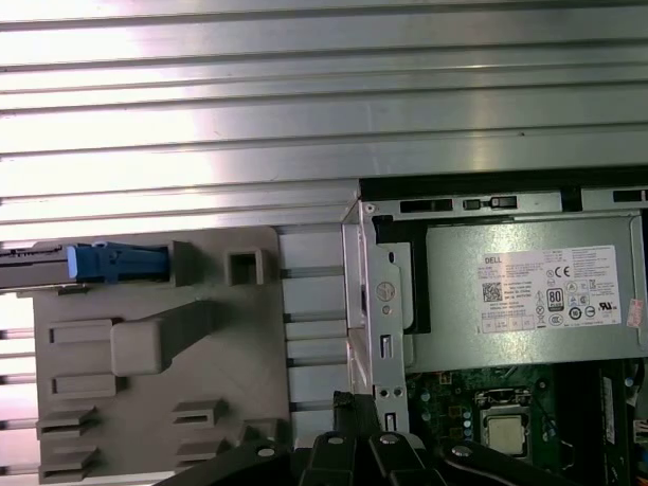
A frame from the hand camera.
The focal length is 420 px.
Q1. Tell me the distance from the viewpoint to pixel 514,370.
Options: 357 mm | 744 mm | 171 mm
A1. 357 mm

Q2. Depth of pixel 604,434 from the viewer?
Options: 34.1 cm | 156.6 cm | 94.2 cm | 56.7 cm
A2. 34.1 cm

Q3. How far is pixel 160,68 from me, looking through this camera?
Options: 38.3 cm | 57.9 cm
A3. 38.3 cm

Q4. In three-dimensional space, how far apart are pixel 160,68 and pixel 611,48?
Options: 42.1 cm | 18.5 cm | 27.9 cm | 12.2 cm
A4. 42.1 cm

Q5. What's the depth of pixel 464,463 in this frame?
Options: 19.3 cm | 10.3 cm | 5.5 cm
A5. 10.3 cm

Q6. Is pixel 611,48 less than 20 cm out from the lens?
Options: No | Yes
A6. No

